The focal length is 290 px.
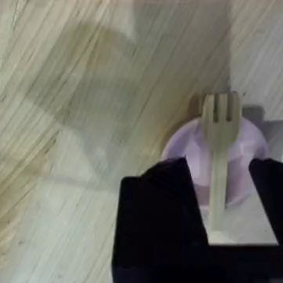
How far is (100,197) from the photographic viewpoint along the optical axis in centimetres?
22.6

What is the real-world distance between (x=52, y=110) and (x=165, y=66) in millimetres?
80

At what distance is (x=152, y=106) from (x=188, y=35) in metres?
0.050

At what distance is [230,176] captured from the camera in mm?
217

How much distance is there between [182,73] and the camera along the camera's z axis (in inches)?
7.38

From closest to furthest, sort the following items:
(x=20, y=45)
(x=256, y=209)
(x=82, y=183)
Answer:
(x=20, y=45) → (x=82, y=183) → (x=256, y=209)

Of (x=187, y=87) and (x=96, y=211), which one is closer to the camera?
(x=187, y=87)

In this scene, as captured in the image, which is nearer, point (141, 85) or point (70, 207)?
point (141, 85)

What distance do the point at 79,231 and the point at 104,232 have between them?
21 mm

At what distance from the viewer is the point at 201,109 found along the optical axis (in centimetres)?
19.9

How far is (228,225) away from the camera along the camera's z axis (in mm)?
247

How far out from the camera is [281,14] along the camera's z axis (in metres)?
0.175

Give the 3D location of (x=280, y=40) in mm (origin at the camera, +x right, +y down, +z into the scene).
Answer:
(90, -65, 182)

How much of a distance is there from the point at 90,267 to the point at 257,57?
220 mm

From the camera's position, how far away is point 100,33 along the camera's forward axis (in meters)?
0.175

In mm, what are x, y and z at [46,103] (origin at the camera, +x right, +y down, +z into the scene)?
(-63, -25, 192)

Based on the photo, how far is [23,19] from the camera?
0.170 meters

